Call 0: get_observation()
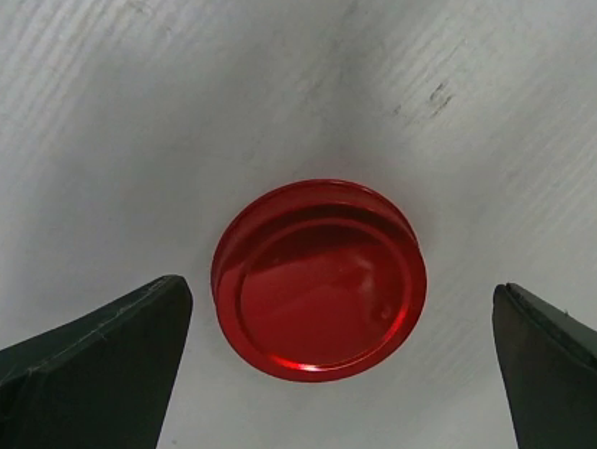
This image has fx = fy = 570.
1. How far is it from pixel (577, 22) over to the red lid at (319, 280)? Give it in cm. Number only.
10.3
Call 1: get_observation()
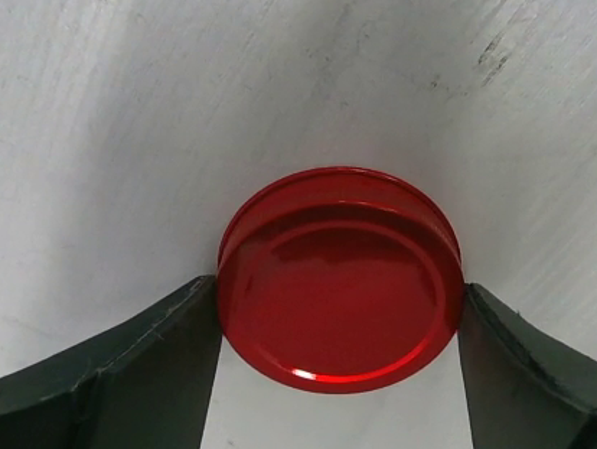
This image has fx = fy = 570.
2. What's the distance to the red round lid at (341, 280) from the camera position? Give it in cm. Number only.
13.4
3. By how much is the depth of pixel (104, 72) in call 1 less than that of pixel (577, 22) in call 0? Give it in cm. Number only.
2.6
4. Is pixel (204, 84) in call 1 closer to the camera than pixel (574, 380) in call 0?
no
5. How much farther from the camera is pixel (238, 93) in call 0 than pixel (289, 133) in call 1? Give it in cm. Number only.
2.0
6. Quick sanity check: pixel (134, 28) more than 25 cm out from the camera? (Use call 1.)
no
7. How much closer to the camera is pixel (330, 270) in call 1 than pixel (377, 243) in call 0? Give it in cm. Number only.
2.4
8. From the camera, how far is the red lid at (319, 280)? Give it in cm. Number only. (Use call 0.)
16.1
